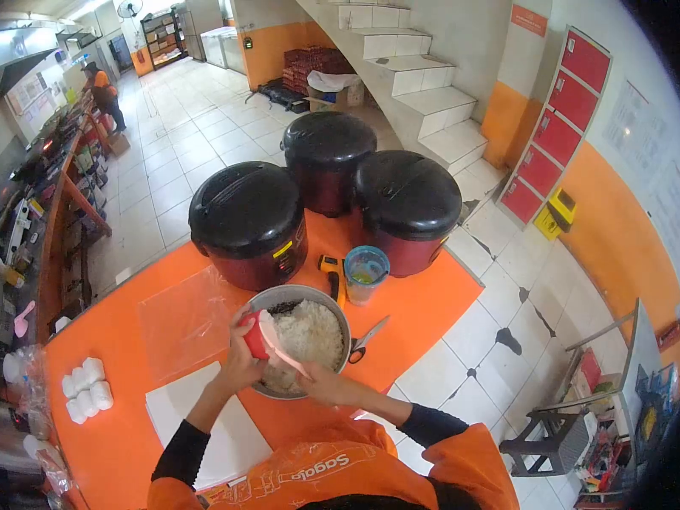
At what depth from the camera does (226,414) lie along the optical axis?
488 mm

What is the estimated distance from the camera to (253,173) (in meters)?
0.490

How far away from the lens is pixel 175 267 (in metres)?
0.663

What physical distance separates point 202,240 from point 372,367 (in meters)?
0.472

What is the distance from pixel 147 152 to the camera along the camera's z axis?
2.177 metres

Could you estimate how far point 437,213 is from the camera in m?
0.586

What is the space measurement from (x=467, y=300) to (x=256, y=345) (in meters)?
0.563

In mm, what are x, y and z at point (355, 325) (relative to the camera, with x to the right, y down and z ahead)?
(39, 170, 617)

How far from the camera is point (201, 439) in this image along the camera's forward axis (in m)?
0.296

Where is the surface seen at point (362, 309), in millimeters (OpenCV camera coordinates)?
(57, 134, 634)

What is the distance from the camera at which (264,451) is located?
43.8 centimetres

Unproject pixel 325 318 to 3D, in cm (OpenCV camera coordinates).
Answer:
(-2.8, 13.1, 53.4)

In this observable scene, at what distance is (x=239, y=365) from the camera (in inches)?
14.62

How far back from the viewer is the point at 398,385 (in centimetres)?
131.0
